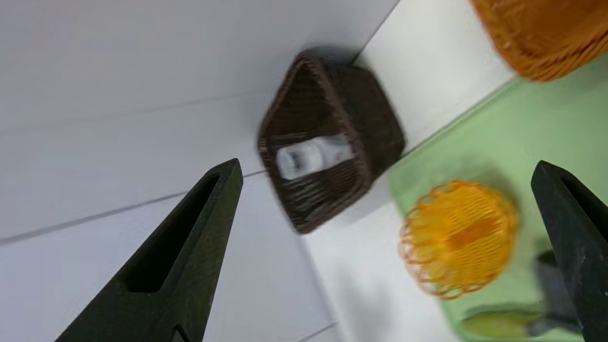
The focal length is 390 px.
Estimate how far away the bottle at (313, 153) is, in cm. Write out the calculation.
True span ≈ 3.9 cm
Opposite edges: (309, 140), (319, 171)
Span in pixels = √((319 − 309)² + (171 − 140)²) = 33 px
Distance from the camera = focal length × true span / span in pixels = 390 × 3.9 / 33 = 46.1 cm
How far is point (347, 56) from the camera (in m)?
0.56
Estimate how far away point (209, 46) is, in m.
0.40
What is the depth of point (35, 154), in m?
0.46
